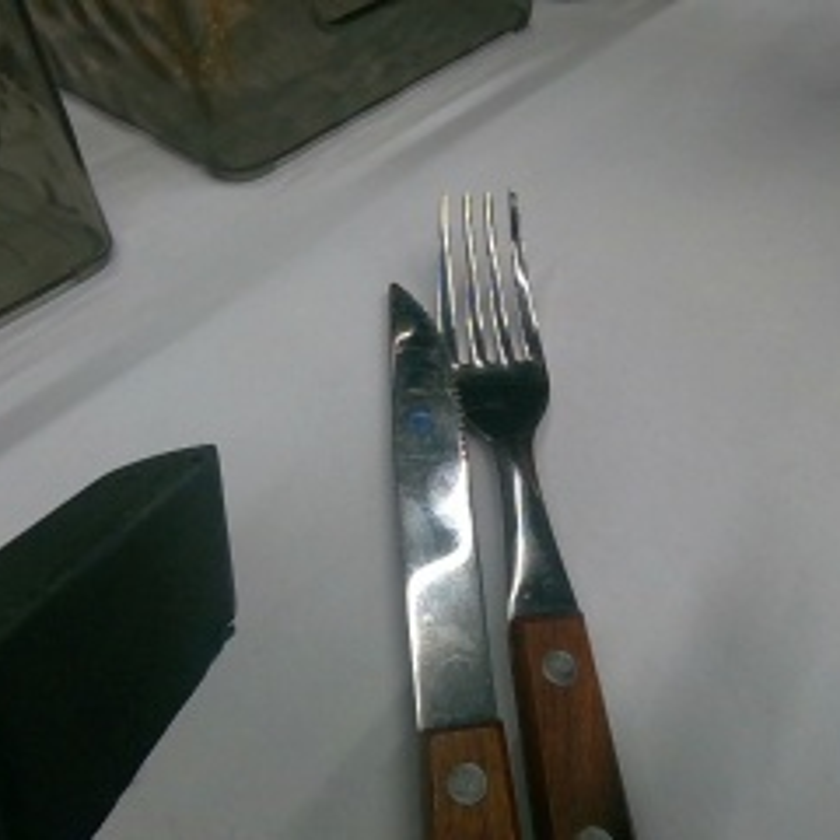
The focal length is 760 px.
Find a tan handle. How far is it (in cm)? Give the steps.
Location: (575, 796)
Edges: (527, 740), (605, 722)
Size in the image = √((605 - 527)² + (740 - 722)²) = 80 px
True size ≈ 1.3 cm
Depth = focal length · true size / size in the image = 760 · 1.3 / 80 = 12.3 cm
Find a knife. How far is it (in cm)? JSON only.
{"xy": [463, 747], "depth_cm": 11.6}
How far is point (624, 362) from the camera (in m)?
0.185
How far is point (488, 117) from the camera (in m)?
0.248
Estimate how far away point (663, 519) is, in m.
0.158
